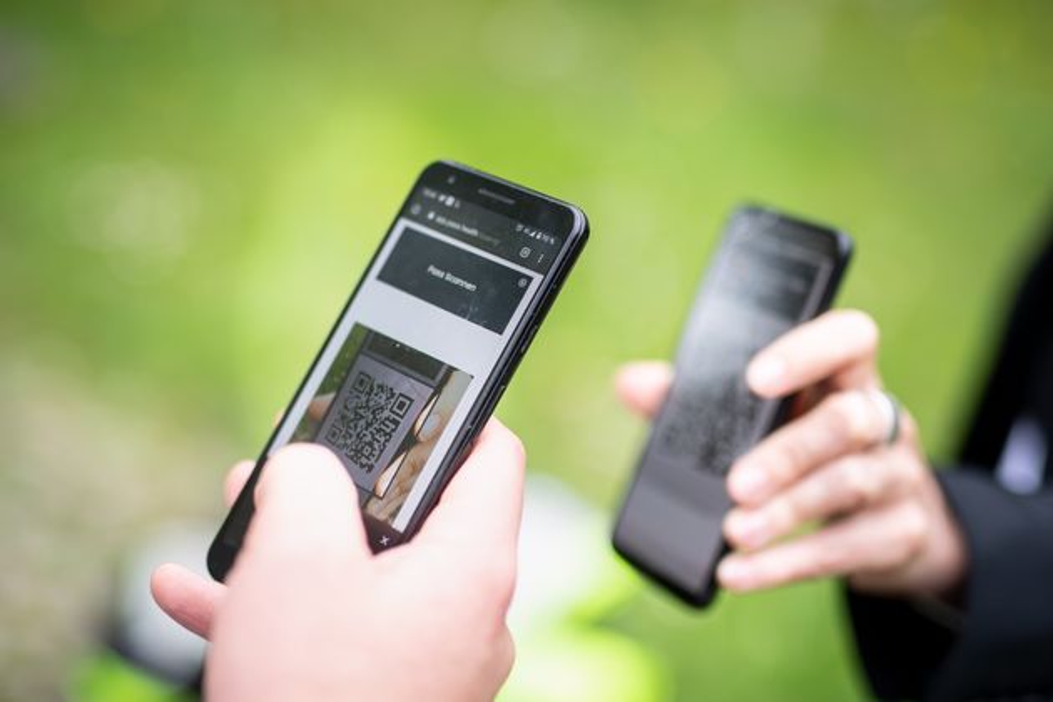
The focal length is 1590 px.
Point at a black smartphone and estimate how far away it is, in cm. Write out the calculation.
Pixel: (425, 346)
Edge pixels: (221, 577), (525, 189)
Apparent size = √((525 - 221)² + (577 - 189)²) = 493 px
True size ≈ 14.0 cm
Distance from the camera = focal length × true size / apparent size = 1590 × 14.0 / 493 = 45.2 cm
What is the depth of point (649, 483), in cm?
58.6
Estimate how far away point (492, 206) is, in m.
0.466
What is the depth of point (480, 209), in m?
0.467
